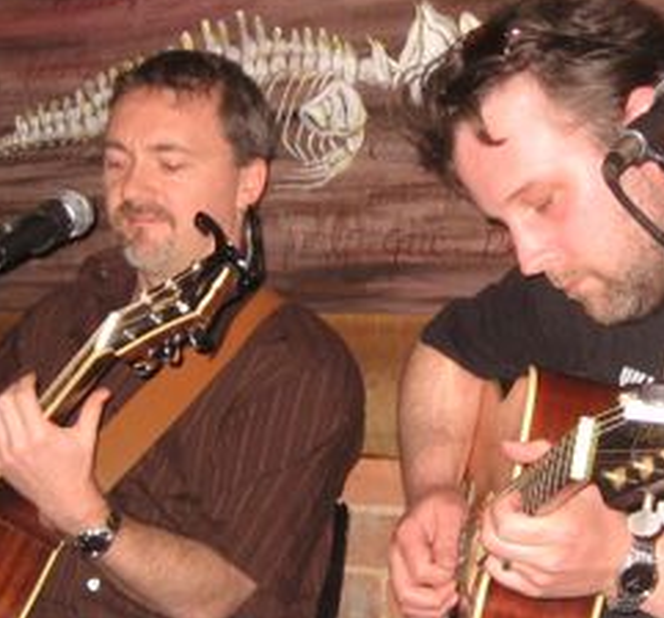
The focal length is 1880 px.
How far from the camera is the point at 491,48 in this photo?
7.23 ft

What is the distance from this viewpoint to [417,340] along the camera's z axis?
9.23 feet

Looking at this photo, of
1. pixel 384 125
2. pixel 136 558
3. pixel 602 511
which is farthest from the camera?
pixel 384 125

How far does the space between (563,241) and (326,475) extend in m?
0.67

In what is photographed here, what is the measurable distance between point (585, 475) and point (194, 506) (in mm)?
867

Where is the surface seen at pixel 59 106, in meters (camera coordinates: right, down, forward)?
(-0.49, -0.37, 3.43)

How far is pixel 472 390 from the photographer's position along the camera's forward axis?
99.9 inches

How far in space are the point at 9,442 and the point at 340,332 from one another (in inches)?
27.6

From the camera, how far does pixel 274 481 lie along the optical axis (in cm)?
260

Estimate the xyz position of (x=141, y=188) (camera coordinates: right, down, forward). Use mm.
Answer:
(-286, -180, 2850)

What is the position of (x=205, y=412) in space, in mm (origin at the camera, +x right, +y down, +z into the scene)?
(-180, 147, 2683)

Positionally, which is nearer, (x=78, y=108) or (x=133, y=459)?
(x=133, y=459)

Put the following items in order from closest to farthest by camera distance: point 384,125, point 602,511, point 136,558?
point 602,511 < point 136,558 < point 384,125

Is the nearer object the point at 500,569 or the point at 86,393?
the point at 500,569

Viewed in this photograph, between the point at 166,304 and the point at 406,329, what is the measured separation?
46 centimetres

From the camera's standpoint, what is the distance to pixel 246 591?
2.56 metres

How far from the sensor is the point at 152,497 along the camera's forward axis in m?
2.70

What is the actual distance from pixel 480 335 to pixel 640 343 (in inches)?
13.9

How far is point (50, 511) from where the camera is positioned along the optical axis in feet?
8.03

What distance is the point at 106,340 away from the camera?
102 inches

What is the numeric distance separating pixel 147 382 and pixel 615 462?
0.98m

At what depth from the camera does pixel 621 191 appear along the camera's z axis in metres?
1.81

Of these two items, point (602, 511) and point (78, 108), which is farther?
point (78, 108)
